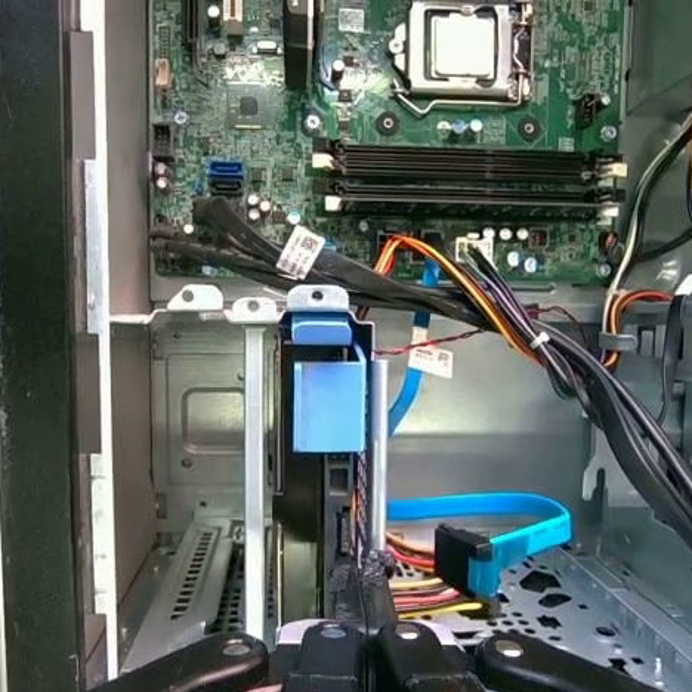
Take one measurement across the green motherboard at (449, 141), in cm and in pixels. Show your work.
Real size ~ 24.0 cm
Opposite edges: (153, 141), (617, 141)
Size in the image = 617 - 153 = 464 px
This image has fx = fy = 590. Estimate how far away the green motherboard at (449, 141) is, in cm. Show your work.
Distance from the camera = focal length * real size / size in the image = 590 * 24.0 / 464 = 30.5 cm
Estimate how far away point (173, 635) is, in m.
0.21
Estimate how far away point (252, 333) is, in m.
0.17
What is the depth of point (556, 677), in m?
0.10
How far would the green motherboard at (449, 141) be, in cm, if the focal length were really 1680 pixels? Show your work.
Distance from the camera = focal length * real size / size in the image = 1680 * 24.0 / 464 = 86.9 cm
